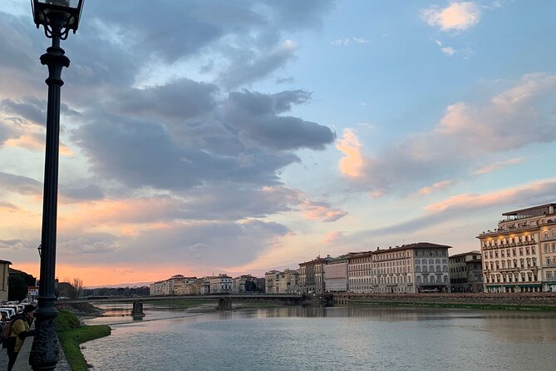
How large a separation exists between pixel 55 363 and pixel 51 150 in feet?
9.76

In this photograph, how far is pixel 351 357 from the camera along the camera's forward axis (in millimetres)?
38062

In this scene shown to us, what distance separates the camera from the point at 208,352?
140 feet

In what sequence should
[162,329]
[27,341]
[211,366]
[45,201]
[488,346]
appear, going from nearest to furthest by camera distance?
[45,201], [27,341], [211,366], [488,346], [162,329]

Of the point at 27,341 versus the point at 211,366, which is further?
the point at 211,366

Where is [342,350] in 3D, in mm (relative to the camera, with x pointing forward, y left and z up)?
(41750, -5135, -13069)

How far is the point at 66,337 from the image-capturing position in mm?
44531

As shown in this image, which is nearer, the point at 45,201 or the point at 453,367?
the point at 45,201

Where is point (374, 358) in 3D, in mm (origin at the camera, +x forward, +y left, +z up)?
(37062, -6780, -12186)

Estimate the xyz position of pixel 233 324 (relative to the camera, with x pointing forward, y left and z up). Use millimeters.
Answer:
(76938, 6552, -20201)

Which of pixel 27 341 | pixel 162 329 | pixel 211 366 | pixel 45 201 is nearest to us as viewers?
pixel 45 201

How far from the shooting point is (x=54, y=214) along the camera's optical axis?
7418mm

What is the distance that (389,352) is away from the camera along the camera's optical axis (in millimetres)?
40156

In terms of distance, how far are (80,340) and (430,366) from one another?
3218 cm

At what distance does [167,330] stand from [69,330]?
15.6 meters

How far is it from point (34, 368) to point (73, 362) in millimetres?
24434

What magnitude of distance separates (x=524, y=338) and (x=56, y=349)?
45543 millimetres

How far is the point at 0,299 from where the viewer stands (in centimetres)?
7156

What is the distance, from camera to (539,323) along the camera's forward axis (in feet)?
196

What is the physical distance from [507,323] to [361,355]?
3072 centimetres

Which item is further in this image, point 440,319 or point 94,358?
point 440,319

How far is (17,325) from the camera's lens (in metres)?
13.8

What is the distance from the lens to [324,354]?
39750 millimetres
